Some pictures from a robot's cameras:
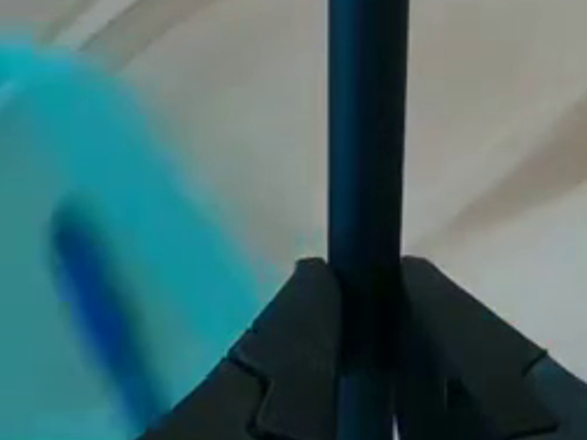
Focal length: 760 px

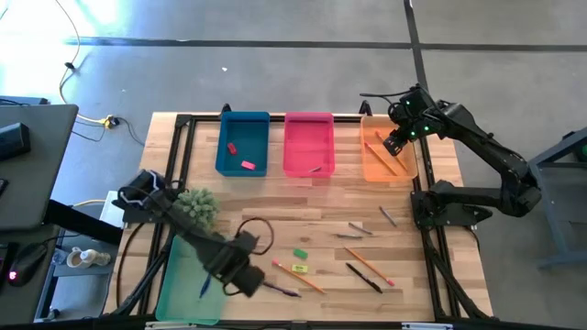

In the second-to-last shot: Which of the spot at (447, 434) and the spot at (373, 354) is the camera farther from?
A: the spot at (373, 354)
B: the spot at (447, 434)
A
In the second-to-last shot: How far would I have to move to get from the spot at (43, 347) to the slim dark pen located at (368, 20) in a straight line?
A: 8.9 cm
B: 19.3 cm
B
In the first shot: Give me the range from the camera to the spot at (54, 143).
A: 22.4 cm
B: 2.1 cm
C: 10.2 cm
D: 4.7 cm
A
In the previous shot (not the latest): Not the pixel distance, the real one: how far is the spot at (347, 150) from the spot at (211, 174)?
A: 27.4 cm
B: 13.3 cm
B
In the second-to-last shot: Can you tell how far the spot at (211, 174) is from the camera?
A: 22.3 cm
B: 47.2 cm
A
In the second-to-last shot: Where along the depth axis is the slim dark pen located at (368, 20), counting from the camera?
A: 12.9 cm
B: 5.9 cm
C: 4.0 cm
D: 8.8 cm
D
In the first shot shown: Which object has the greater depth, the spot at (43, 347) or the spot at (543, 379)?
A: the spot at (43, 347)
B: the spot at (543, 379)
A
